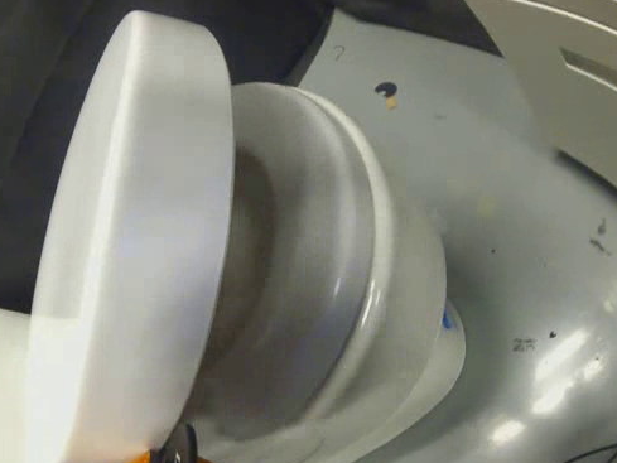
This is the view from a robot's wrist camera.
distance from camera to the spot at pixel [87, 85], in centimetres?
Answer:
about 75.6cm
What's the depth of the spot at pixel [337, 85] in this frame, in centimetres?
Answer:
about 78.9cm
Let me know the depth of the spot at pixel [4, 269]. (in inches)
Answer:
about 32.8in
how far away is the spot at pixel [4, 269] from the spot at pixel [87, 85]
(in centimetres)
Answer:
about 57.5cm
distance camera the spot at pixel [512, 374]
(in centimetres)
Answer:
about 36.4cm
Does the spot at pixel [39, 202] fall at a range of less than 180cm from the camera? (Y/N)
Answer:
Y
